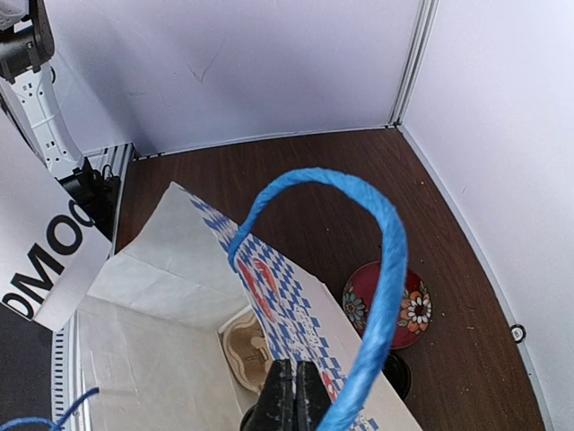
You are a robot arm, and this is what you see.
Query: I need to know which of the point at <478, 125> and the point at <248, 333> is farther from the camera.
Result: point at <478, 125>
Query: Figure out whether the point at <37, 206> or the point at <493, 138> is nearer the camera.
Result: point at <37, 206>
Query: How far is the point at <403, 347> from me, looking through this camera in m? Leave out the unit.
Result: 0.419
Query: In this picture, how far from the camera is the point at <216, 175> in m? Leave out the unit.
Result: 0.637
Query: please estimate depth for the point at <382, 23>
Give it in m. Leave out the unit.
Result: 0.581
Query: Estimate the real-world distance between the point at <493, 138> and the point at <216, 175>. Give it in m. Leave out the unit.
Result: 0.576
